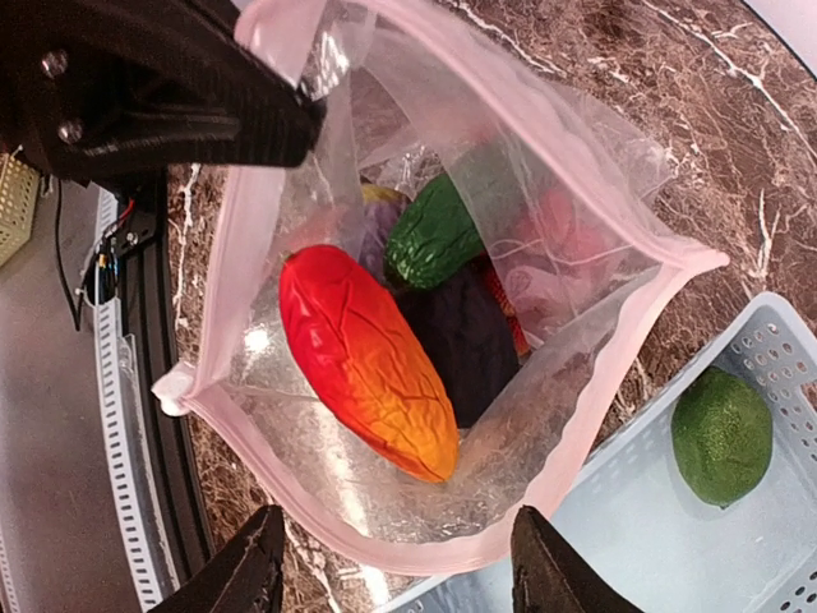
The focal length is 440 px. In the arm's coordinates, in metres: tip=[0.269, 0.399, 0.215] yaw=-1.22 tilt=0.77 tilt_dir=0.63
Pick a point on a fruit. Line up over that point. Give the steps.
Fruit: at (721, 420)
Where the gripper would land: (451, 486)
Error right in the picture ≈ 0.147 m
Error up in the picture ≈ 0.017 m
Picture right, in the arm's axes = (cos(yaw), sin(yaw)) = (cos(-1.22), sin(-1.22)) = (0.344, -0.939)
Picture up, in the arm's axes = (-sin(yaw), cos(yaw)) = (0.939, 0.344)
Move = error right * picture right + error up * picture up = 0.147 * (0.344, -0.939) + 0.017 * (0.939, 0.344) = (0.067, -0.132) m
New position = tip + move = (0.269, 0.399) + (0.067, -0.132) = (0.336, 0.267) m
Length of the move = sqrt(0.067^2 + (-0.132)^2) = 0.148 m
Lined up to begin with (within 0.02 m)? 0.148 >= 0.02, so no
